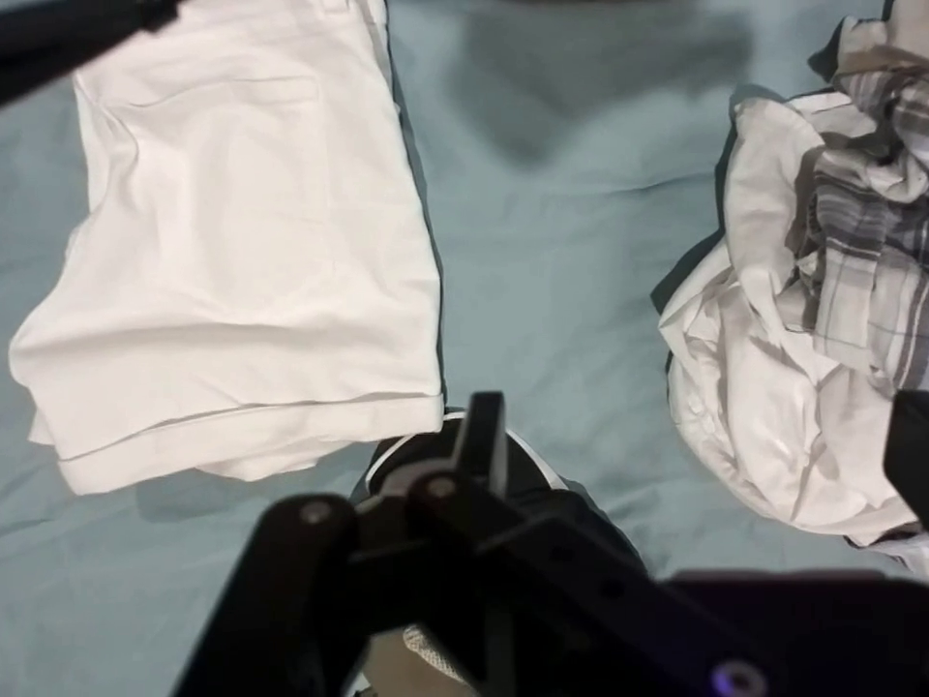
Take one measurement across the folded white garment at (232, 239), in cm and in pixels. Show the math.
True span ≈ 22.5 cm
Edge pixels: (66, 253), (425, 223)
Span in the image = sqrt((425 - 66)^2 + (253 - 223)^2) = 360 px
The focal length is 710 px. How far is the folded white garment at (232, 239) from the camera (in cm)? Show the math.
Distance from the camera = focal length * true span / span in the image = 710 * 22.5 / 360 = 44.4 cm
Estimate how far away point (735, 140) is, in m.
0.455
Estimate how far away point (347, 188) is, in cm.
45.5
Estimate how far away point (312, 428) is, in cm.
46.8
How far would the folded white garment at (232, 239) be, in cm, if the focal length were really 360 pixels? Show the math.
Distance from the camera = focal length * true span / span in the image = 360 * 22.5 / 360 = 22.5 cm
